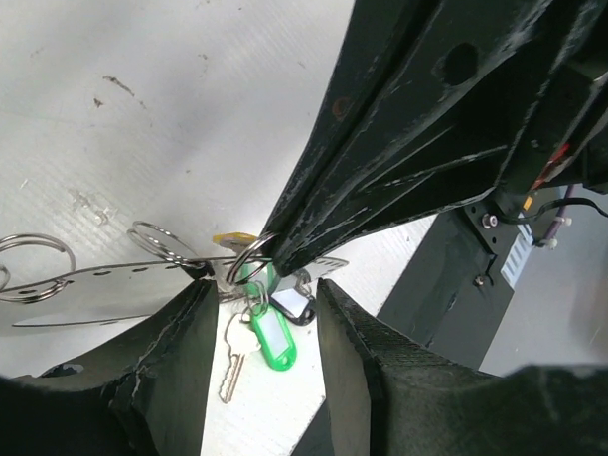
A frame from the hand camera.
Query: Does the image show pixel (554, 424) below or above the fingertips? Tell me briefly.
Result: In the image, pixel (554, 424) is below the fingertips.
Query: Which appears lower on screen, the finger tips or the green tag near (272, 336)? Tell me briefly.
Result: The green tag near (272, 336) is lower in the 2D image.
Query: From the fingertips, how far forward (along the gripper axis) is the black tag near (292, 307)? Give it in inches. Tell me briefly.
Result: Around 2.7 in to go.
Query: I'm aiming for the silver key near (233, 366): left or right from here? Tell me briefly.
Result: Left.
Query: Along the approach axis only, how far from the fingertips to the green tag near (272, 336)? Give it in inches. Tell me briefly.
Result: 2.0 in.
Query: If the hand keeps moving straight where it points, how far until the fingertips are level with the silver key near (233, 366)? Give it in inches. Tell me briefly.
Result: 1.1 in more.
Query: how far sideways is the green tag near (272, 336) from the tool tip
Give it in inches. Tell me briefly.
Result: My estimate is 0.1 in to the right.
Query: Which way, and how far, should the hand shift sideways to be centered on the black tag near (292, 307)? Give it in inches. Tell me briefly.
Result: Something like 0.6 in to the right.
